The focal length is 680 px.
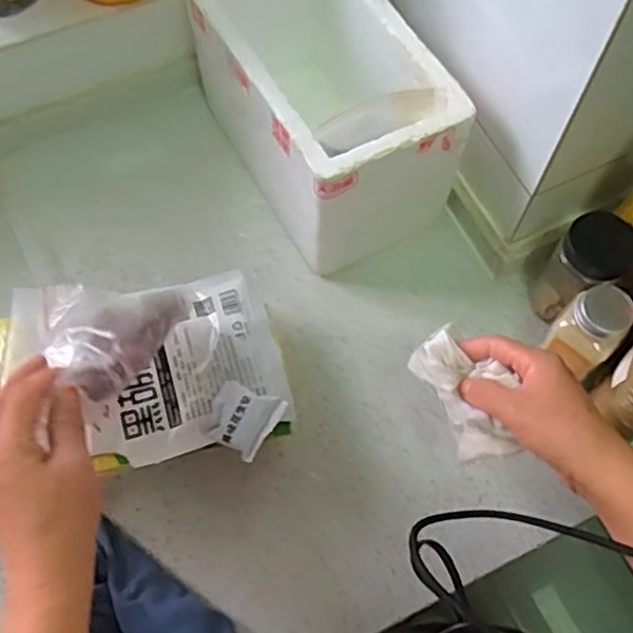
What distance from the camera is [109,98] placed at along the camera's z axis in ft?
2.324

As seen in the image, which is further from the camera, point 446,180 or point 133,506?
point 446,180

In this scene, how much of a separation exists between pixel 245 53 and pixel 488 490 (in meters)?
0.422

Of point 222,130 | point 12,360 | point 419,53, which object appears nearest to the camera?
point 12,360

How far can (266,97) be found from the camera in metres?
0.550

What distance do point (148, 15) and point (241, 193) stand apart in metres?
0.197

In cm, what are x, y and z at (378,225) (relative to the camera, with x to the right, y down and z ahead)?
(6.0, -8.8, 65.7)

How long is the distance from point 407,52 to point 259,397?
1.034ft

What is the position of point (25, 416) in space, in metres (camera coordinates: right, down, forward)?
(-0.166, 0.057, 0.388)

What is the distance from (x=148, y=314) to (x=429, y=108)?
281 mm

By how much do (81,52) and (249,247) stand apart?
259 millimetres

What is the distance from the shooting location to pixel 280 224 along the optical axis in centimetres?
68.0

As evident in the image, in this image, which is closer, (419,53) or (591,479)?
(591,479)

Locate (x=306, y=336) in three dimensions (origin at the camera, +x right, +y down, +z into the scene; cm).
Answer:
(-0.9, 1.8, 63.2)

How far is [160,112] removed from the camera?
720 millimetres

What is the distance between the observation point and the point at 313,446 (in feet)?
1.937

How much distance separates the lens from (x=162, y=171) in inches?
28.22

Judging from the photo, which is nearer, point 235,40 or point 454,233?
point 235,40

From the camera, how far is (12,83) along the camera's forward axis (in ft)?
2.234

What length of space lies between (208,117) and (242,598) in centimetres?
47.7

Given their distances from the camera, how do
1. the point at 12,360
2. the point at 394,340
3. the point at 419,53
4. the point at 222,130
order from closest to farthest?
the point at 12,360 < the point at 419,53 < the point at 394,340 < the point at 222,130

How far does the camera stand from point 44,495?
36.3 centimetres

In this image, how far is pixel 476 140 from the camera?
0.613 meters
